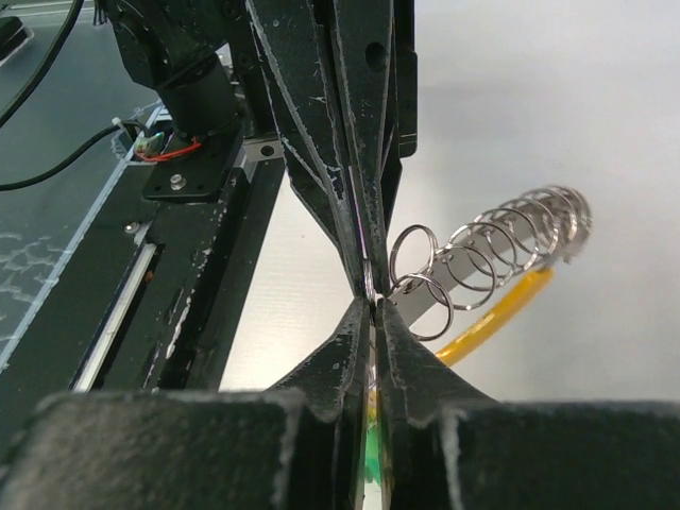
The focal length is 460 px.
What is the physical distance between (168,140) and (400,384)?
1.423 ft

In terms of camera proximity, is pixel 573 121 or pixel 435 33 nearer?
pixel 573 121

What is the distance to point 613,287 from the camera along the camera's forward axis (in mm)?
281

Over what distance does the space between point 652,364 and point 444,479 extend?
11.12 inches

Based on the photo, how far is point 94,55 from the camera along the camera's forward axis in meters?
0.604

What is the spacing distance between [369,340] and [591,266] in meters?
0.246

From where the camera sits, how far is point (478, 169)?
36.6cm

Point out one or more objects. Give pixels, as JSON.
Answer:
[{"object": "small split rings", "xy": [476, 250]}, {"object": "yellow tag", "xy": [493, 317]}]

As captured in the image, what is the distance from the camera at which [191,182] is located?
40.6 centimetres

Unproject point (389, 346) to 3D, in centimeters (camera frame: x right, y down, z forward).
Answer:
(1.1, 2.0, 10.0)

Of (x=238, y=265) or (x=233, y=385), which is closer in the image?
(x=233, y=385)

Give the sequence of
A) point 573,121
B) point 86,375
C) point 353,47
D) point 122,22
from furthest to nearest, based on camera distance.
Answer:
point 573,121
point 122,22
point 86,375
point 353,47

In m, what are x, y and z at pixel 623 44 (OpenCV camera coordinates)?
(0.282, -0.210, 0.429)

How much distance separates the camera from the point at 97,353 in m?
0.327

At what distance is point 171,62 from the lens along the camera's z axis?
14.21 inches

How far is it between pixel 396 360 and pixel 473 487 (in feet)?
0.207

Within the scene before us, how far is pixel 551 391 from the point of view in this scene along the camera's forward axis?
0.252 m

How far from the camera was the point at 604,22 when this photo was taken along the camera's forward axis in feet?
1.495
